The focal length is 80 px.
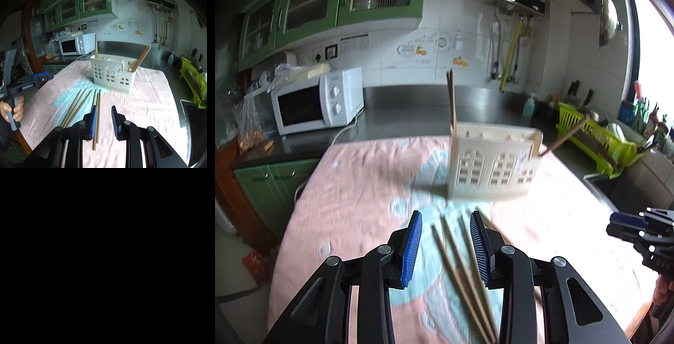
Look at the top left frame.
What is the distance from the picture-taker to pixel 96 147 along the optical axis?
0.187m

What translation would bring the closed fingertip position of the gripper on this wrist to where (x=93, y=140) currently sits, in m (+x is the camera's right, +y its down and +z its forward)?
(-0.032, 0.124, 0.075)

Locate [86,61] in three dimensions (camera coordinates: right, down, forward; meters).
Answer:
(-0.145, -0.234, 0.667)

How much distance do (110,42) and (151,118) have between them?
1.050 meters

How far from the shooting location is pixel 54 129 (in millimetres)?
62

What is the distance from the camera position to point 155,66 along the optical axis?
0.595m

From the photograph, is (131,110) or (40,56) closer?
(131,110)

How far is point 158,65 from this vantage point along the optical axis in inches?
24.48

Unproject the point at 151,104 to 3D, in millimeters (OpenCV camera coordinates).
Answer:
(202, 69, 284)

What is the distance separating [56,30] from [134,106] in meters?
1.508

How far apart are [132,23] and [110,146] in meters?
1.174

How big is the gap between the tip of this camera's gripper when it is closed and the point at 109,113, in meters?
0.160

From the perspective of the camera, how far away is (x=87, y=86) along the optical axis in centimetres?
40.4

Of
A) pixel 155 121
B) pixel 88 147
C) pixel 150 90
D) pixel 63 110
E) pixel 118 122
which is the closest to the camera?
pixel 118 122

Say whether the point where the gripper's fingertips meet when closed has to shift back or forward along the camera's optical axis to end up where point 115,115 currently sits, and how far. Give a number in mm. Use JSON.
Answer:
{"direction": "back", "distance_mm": 35}

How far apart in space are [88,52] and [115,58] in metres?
0.669

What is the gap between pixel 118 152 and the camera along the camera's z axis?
171mm

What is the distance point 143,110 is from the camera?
0.887ft

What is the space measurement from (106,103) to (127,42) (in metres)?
0.936

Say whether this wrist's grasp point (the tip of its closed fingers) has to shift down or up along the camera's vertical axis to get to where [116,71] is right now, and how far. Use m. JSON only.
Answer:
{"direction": "up", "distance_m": 0.101}

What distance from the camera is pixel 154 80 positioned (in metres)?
0.406

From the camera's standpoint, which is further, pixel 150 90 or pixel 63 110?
pixel 150 90

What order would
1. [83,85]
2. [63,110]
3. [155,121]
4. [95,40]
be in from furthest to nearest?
[83,85], [95,40], [63,110], [155,121]

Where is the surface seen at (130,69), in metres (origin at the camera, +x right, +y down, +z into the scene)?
(0.116, -0.080, 0.322)

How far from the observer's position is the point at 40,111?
0.916 ft

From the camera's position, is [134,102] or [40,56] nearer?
[134,102]

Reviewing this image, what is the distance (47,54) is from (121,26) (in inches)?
46.05
